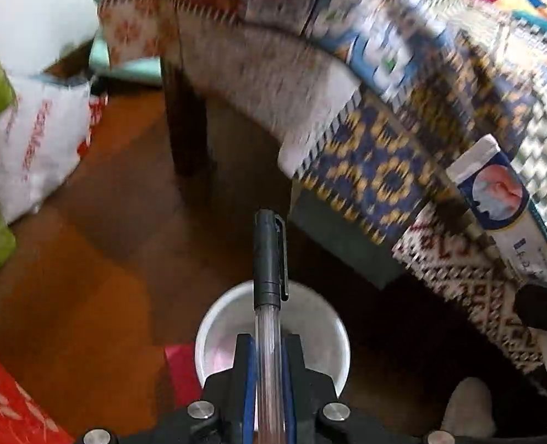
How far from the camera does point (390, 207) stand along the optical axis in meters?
0.312

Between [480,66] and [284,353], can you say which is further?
[480,66]

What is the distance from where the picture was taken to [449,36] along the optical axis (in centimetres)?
24.7

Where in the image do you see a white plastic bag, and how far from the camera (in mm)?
[34, 143], 541 mm

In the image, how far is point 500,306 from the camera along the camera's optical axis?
297 mm

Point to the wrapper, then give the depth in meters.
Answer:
(499,201), 0.120 meters

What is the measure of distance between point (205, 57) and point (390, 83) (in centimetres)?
21.0

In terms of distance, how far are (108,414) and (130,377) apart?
83 mm

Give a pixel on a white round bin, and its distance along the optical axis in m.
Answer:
[328, 325], 0.408 m

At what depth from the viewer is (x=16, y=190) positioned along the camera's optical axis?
549 millimetres

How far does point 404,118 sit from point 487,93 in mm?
91

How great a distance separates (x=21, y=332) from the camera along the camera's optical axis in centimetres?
48.8

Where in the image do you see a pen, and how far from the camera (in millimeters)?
(269, 292), 132 millimeters

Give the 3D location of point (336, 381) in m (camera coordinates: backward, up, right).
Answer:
(-0.365, -0.188, 0.076)

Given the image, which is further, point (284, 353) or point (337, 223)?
point (337, 223)

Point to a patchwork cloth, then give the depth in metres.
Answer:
(381, 72), 0.258 metres

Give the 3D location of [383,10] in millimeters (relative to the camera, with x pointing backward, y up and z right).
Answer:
(-238, 185, 93)

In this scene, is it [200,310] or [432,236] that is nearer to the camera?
[432,236]

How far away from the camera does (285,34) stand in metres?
0.295

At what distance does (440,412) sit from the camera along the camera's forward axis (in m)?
0.521

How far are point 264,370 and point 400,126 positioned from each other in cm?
25.6

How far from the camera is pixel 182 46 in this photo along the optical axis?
36.3 centimetres
